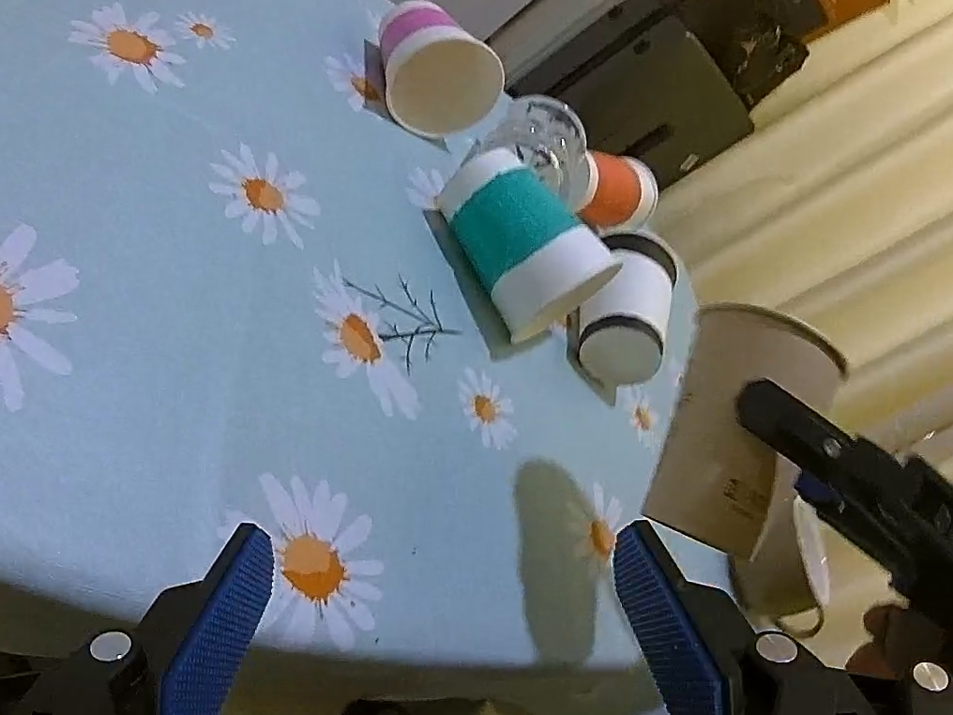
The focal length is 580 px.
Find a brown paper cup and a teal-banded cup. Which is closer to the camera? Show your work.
Brown paper cup: at (713, 491), depth ≈ 19.1 cm
Teal-banded cup: at (536, 257), depth ≈ 28.3 cm
Comparison: 19.1 < 28.3
Answer: brown paper cup
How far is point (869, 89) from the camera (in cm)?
95.5
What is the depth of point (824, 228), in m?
1.01
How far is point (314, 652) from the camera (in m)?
0.17
